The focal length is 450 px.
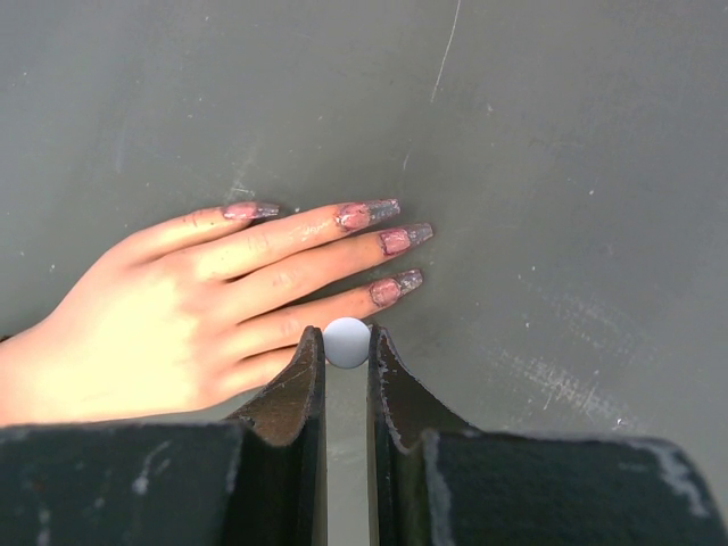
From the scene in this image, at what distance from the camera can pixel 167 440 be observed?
1.35 inches

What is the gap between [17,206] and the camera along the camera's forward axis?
0.244 meters

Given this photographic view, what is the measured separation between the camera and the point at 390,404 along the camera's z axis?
8.6cm

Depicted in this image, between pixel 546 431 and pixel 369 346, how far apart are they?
101 millimetres

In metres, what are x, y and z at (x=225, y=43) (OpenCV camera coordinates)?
(-0.069, -0.115, 0.219)

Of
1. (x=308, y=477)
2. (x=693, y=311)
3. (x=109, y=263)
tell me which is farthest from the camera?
(x=109, y=263)

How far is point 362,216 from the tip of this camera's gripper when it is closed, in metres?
0.050

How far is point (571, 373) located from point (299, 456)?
155 mm

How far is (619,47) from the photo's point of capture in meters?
0.181

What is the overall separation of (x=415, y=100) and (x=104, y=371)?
0.179 metres

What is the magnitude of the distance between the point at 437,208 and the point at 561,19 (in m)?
0.094

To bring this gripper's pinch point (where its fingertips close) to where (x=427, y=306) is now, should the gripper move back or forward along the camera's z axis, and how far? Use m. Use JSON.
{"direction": "forward", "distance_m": 0.047}

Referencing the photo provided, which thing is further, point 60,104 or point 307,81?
point 60,104

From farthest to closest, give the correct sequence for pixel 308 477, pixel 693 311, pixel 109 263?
pixel 109 263 → pixel 693 311 → pixel 308 477

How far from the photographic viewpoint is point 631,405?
7.00 inches

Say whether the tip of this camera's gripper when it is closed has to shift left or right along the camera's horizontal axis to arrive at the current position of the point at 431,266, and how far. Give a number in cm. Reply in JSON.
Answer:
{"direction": "right", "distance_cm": 3.3}

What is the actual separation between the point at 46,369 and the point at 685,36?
0.977 ft

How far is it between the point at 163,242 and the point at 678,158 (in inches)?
8.64

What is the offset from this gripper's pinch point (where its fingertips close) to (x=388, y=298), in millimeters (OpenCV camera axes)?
(14, -11, 41)

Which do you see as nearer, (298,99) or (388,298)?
(388,298)

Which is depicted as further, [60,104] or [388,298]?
[60,104]

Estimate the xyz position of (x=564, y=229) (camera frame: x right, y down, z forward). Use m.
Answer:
(0.083, -0.020, 0.184)

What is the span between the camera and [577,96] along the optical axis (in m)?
0.184

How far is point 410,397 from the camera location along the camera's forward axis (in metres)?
0.090

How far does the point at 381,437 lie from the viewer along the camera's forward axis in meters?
0.075

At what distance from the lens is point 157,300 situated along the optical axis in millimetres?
185

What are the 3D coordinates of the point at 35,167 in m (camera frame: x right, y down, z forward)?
(-0.180, -0.060, 0.242)
